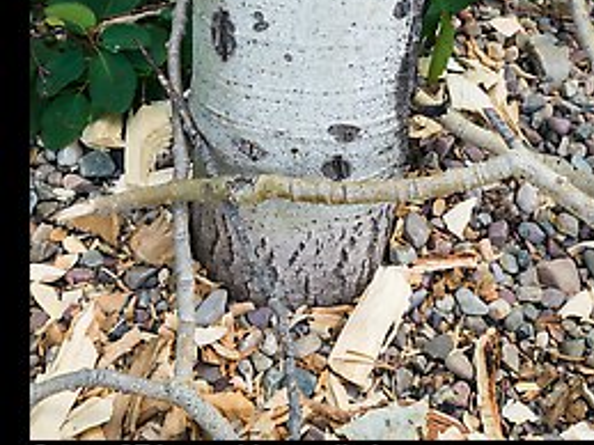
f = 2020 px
So how far away from us is the thin branch at (416, 193) in this picture? In cm, please.
=> Somewhere near 129 cm.
From where the camera stands, is the spot at pixel (230, 44) or the spot at pixel (154, 166) closer?
=> The nearer one is the spot at pixel (230, 44).
Say the depth of the wood chip at (60, 365). In cm, please.
=> It's roughly 135 cm from the lens.
What's the distance from my viewpoint to the spot at pixel (434, 255)? In cm, please.
=> The camera is 143 cm from the spot at pixel (434, 255).
